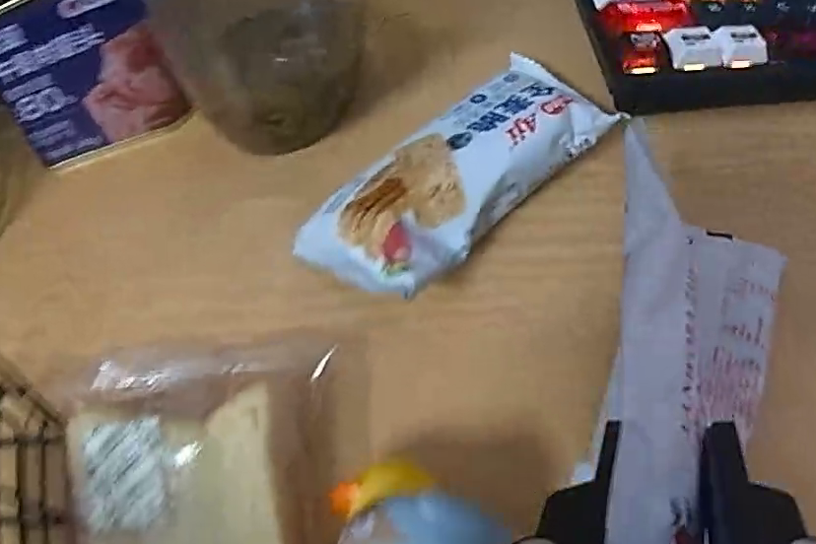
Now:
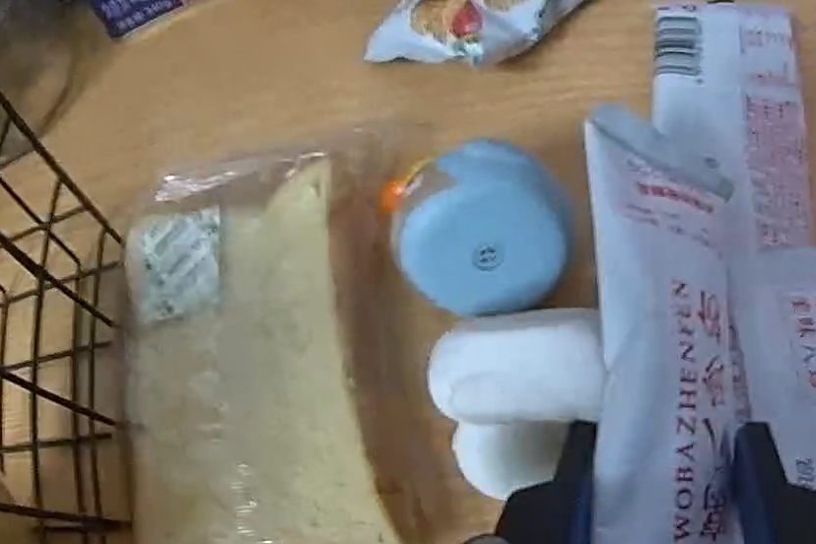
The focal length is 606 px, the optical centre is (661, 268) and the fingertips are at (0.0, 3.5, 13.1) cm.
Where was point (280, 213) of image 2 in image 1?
[220, 439]
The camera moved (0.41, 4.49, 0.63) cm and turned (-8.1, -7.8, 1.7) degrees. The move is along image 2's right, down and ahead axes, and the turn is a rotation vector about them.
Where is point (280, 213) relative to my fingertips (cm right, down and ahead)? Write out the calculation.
Match in image 1: (220, 439)
Lens distortion: too large to triangulate
Estimated depth ≈ 14.0 cm
Right of the camera ≈ -10.3 cm
Down from the camera ≈ -1.5 cm
Offset = (right, down, depth) - fingertips = (-10.3, -1.5, 14.0) - (0.0, 3.5, 13.1) = (-10.3, -5.0, 0.9) cm
If I closed now, would that point be between the fingertips? no
